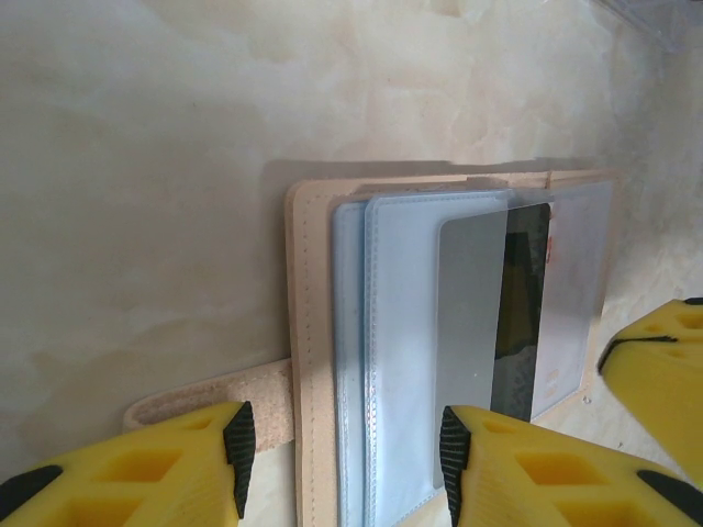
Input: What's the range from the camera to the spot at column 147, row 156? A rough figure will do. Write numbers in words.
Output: eight centimetres
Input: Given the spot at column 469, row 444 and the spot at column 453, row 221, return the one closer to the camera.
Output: the spot at column 469, row 444
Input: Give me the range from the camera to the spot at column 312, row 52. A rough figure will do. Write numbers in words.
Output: nine centimetres
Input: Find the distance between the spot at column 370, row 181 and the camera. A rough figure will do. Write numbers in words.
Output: eleven centimetres
